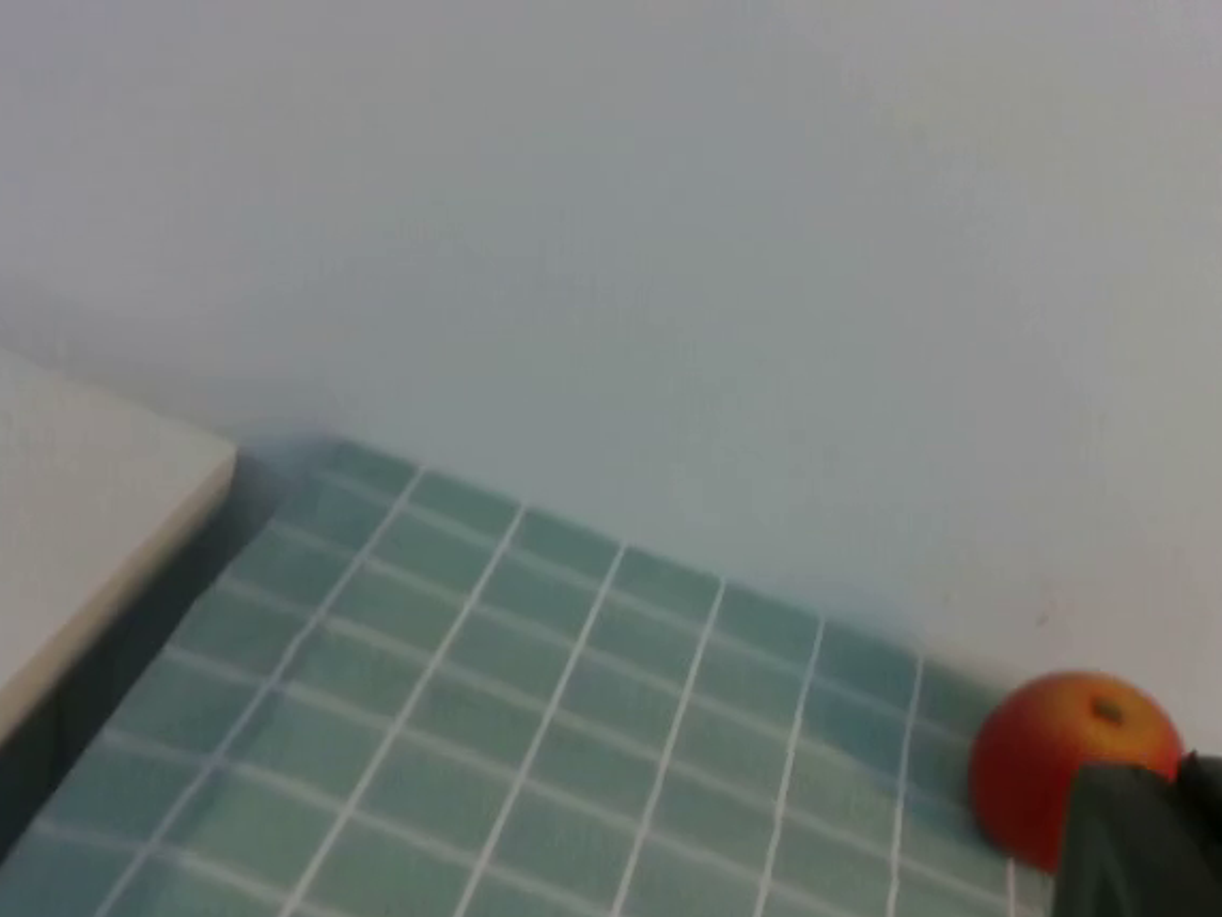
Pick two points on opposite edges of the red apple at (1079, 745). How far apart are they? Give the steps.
Physical span ≈ 8.4 cm
Opposite edges: (978, 824), (1145, 695)
Apparent span = √((1145 - 978)² + (824 - 695)²) = 211 px
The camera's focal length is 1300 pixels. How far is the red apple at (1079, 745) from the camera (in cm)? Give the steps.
Distance from the camera = focal length × physical span / apparent span = 1300 × 8.4 / 211 = 51.8 cm
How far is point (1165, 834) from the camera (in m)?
0.098
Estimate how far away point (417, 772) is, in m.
0.467
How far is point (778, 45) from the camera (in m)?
0.475
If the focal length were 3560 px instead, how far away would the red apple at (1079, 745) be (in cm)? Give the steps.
Distance from the camera = focal length × physical span / apparent span = 3560 × 8.4 / 211 = 141.7 cm
